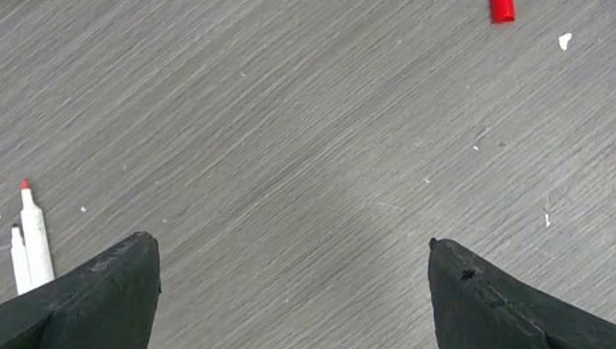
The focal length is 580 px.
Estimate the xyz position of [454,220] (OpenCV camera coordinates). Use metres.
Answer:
(0.085, 0.027, 0.335)

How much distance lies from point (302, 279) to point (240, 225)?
0.049 metres

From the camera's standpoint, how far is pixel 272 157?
0.346 m

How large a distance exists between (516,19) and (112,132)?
255 mm

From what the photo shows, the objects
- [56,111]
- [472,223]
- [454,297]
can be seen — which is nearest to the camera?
[454,297]

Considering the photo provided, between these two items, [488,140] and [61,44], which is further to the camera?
[61,44]

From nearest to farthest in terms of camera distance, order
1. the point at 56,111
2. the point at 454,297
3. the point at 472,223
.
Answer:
the point at 454,297, the point at 472,223, the point at 56,111

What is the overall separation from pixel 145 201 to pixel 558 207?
0.244 meters

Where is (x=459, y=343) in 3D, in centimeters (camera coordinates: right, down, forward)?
(3.1, 3.5, 11.9)

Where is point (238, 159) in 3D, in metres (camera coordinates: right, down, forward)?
(-0.042, -0.009, 0.348)

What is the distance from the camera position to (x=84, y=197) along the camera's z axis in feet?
1.158

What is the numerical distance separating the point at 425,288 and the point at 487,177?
0.074 metres

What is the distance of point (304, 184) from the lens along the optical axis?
0.343 m

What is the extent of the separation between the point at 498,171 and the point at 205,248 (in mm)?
178

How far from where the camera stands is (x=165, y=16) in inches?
14.17

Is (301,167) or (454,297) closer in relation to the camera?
(454,297)

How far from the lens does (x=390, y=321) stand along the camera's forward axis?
332 millimetres

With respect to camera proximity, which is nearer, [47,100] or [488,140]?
[488,140]

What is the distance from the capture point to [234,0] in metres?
0.357

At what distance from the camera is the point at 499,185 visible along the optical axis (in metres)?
0.334

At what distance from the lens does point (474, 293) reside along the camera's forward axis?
10.9 centimetres

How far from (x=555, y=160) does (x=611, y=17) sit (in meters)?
0.091

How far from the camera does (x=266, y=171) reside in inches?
13.62
